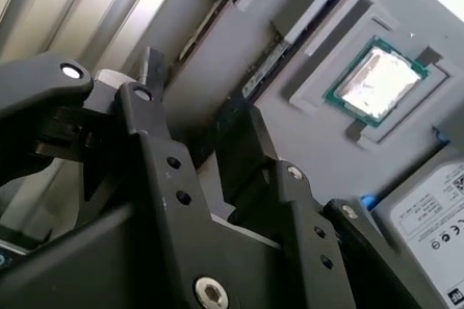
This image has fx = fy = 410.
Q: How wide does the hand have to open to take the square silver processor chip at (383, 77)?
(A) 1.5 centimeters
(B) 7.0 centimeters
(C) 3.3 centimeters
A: (C) 3.3 centimeters
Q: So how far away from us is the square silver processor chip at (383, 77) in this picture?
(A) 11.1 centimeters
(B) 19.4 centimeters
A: (B) 19.4 centimeters
